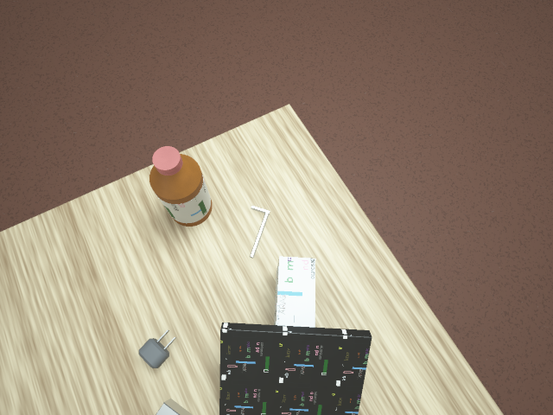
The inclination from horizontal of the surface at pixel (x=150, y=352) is 1 degree.
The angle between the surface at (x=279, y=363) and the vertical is 50 degrees.
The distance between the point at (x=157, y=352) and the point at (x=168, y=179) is 207 mm.
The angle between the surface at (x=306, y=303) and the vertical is 90 degrees.
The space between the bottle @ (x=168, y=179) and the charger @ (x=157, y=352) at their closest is 141 mm.
